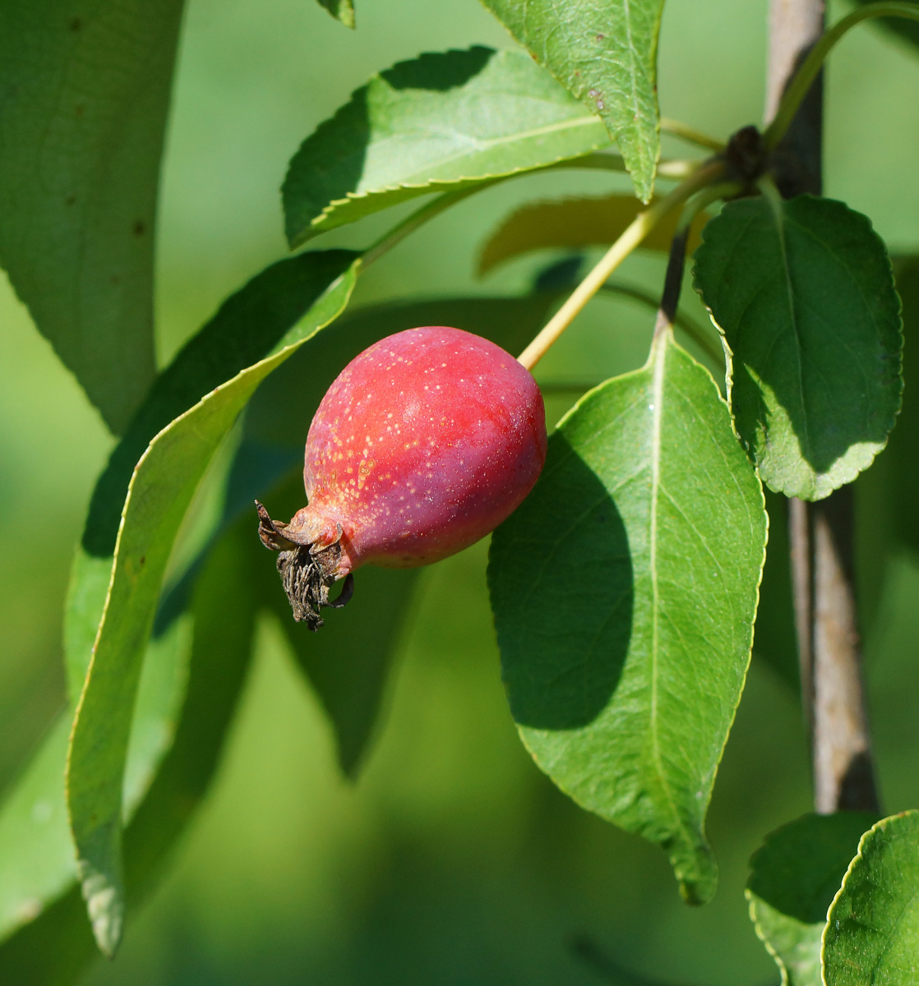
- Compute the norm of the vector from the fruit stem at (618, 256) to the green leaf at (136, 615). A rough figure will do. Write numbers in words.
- Five centimetres
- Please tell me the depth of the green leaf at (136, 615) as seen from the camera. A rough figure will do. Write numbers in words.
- Fourteen centimetres
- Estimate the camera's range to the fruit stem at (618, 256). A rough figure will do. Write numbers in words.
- Fourteen centimetres
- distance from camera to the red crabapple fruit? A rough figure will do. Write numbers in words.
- Twelve centimetres
